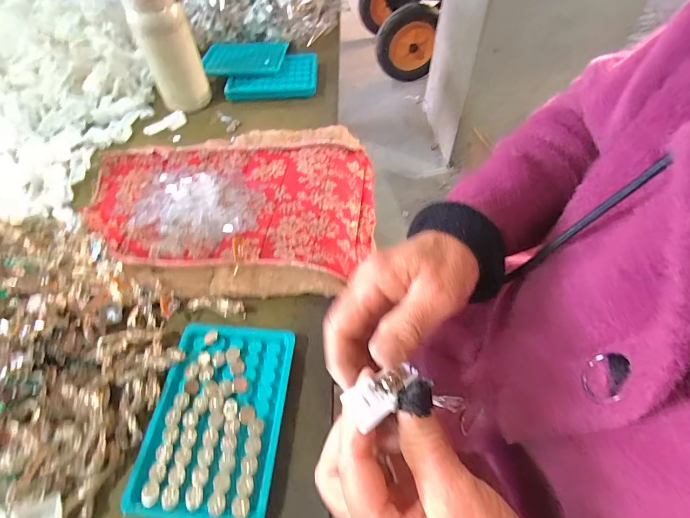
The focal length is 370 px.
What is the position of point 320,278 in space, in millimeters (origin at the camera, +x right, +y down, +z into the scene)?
(-23, 17, 343)

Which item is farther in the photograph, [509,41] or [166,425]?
[509,41]

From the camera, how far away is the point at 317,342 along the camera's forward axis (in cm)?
32.0

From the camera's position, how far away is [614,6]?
1.006 m

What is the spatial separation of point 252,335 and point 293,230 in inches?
4.58

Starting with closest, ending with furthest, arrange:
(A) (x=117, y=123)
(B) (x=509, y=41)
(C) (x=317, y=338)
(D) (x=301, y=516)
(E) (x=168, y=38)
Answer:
1. (D) (x=301, y=516)
2. (C) (x=317, y=338)
3. (E) (x=168, y=38)
4. (A) (x=117, y=123)
5. (B) (x=509, y=41)

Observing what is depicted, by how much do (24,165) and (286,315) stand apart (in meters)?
0.389

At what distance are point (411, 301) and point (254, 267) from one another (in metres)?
0.172

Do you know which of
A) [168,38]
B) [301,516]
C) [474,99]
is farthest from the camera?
[474,99]

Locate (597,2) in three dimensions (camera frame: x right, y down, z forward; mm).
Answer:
(680, -691, 988)

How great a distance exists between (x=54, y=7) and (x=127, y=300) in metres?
0.538

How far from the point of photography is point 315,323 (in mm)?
326

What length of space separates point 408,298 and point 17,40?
2.102ft

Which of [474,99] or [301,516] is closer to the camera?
[301,516]

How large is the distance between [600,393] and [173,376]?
0.284 meters

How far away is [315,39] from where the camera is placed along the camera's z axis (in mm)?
612

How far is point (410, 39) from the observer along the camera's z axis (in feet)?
5.382

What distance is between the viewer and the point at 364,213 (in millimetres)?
426

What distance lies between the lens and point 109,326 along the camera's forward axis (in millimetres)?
333

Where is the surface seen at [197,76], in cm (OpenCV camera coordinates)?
(-20.3, -25.1, 49.1)

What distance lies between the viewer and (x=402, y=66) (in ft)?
5.674

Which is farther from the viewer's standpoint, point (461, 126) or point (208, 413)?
point (461, 126)

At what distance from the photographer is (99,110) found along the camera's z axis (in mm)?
512
